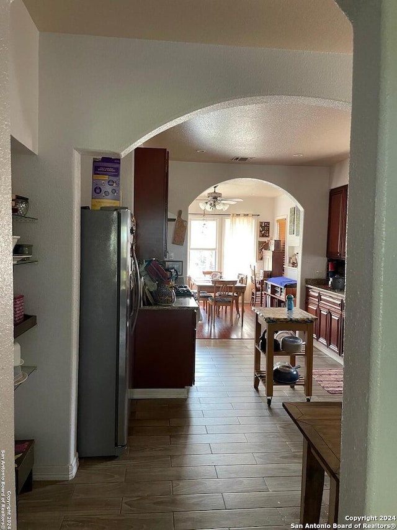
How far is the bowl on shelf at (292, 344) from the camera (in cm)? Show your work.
Opposite edges: (281, 344), (303, 344)
Real size ≈ 20.1 cm
Size in the image = 303 - 281 = 22 px
Focal length ≈ 400 px
Distance = focal length * real size / size in the image = 400 * 20.1 / 22 = 365.5 cm
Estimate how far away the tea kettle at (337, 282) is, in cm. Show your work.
Opposite edges: (328, 282), (344, 282)
Real size ≈ 22.7 cm
Size in the image = 344 - 328 = 16 px
Distance = focal length * real size / size in the image = 400 * 22.7 / 16 = 567.5 cm
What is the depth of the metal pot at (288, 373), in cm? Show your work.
Opposite edges: (273, 375), (299, 375)
Real size ≈ 24.8 cm
Size in the image = 299 - 273 = 26 px
Distance = focal length * real size / size in the image = 400 * 24.8 / 26 = 381.5 cm
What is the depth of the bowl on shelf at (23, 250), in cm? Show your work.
Opposite edges: (13, 249), (32, 250)
Real size ≈ 10.8 cm
Size in the image = sqrt((32 - 13)^2 + (250 - 249)^2) = 19 px
Distance = focal length * real size / size in the image = 400 * 10.8 / 19 = 227.4 cm
